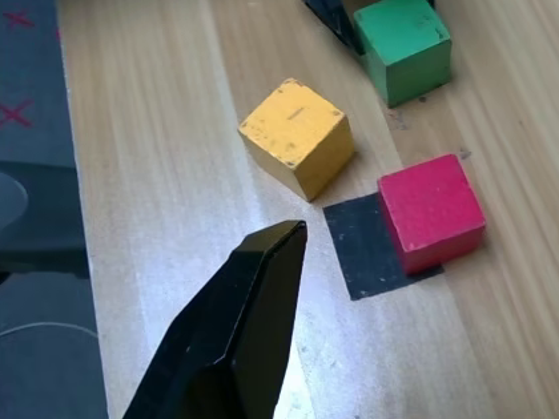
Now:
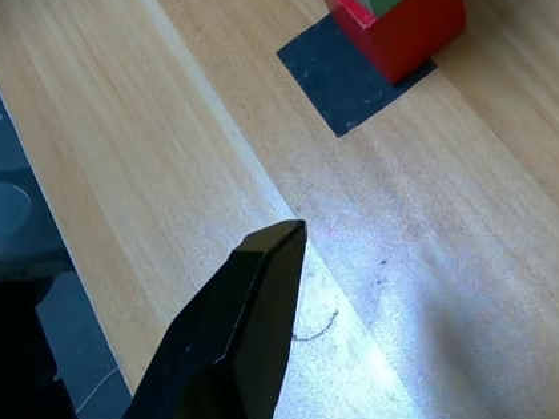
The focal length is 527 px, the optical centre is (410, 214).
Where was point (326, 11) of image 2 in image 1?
[372, 190]
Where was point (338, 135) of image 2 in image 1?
[352, 298]
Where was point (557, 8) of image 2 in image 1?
[542, 259]
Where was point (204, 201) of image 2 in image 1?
hidden
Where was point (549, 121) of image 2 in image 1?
[511, 348]
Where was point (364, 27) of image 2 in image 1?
[405, 248]
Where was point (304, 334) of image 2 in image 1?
out of view
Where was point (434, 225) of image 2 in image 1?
[404, 400]
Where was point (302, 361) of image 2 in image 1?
out of view
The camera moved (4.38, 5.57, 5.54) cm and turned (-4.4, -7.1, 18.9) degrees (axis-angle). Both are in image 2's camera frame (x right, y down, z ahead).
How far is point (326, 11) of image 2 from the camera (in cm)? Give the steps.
Same point in image 1: (372, 190)
Lens distortion: small
With the camera's turn undone = (372, 190) rotated by (4.4, 7.1, -18.9) degrees = (424, 153)
Shift in y = 153 - 11 = 142 px
Pixels from centre = 153 - 214 = -61 px
Depth = (focal length × move down - pixels from centre × move ahead) / shift = (527 × 5.57 - (-61) × 5.54) / 142 = (2935.39 - (-337.94)) / 142 = 3273.33 / 142 = 23.1 cm
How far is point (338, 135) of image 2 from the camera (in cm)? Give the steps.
Same point in image 1: (352, 298)
Lens distortion: small
With the camera's turn undone = (352, 298) rotated by (4.4, 7.1, -18.9) degrees = (440, 261)
Shift in y = 261 - 135 = 126 px
Pixels from centre = 261 - 214 = 47 px
Depth = (focal length × move down - pixels from centre × move ahead) / shift = (527 × 5.57 - 47 × 5.54) / 126 = (2935.39 - 260.38) / 126 = 2675.01 / 126 = 21.2 cm
